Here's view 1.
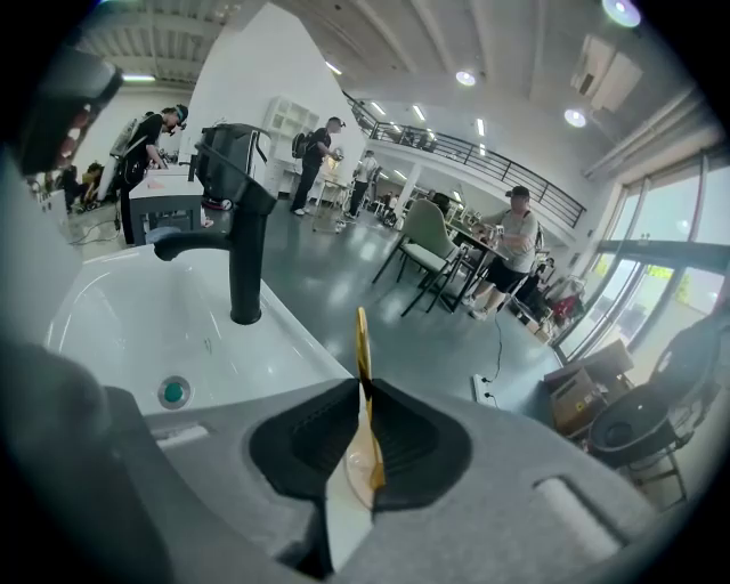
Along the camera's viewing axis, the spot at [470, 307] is 212 cm out.
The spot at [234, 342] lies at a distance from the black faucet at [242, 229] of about 14 cm.
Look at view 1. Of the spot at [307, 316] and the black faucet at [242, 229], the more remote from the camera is the spot at [307, 316].
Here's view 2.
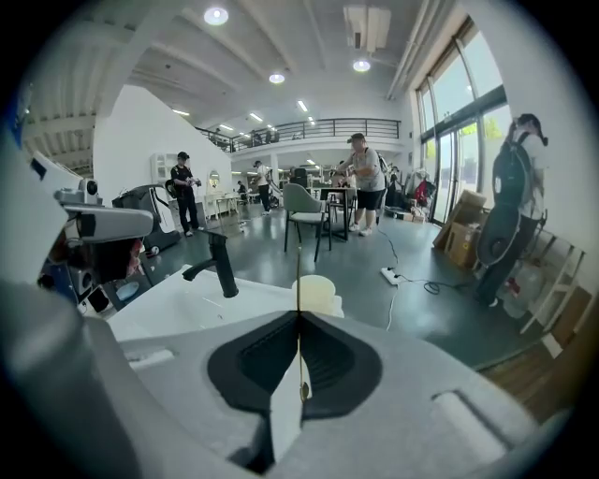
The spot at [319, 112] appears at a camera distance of 456 cm.
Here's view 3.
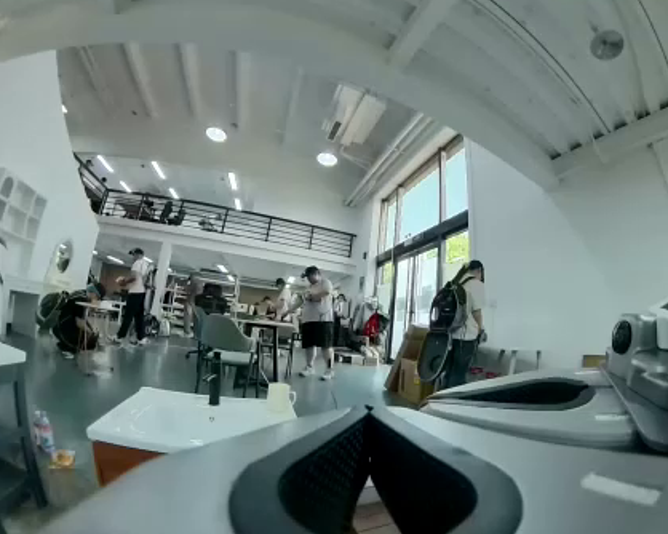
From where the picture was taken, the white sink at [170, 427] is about 59 cm away.
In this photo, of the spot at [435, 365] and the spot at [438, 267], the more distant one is the spot at [438, 267].
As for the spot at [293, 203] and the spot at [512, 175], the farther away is the spot at [293, 203].
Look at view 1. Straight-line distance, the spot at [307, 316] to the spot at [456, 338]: 121 cm.
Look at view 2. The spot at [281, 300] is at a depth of 35 cm.
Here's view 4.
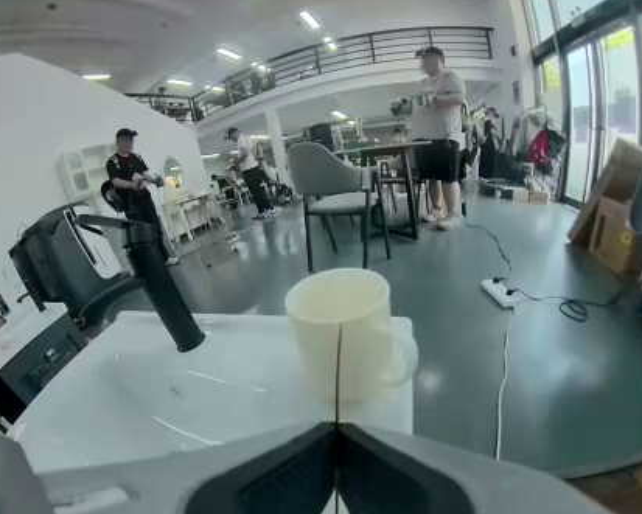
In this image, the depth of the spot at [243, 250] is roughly 254 cm.
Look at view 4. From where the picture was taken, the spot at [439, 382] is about 64 cm away.
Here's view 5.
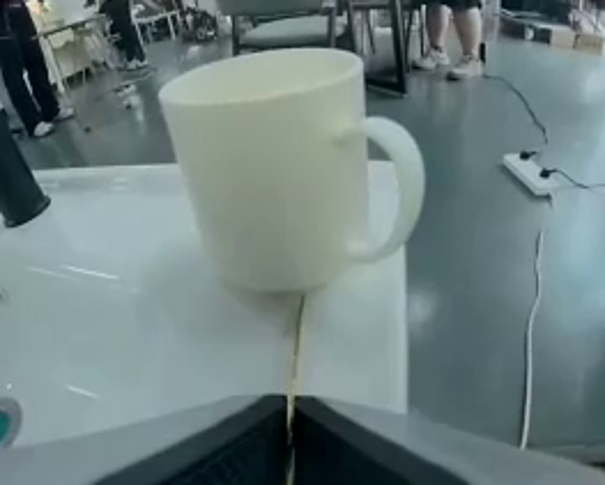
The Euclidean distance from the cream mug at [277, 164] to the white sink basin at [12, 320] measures 26 cm.
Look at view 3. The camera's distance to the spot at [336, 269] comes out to 698 cm.
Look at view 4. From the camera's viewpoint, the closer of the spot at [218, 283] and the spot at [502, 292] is the spot at [502, 292].
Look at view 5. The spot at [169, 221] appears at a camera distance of 22 cm.
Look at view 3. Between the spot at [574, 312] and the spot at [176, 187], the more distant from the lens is the spot at [176, 187].
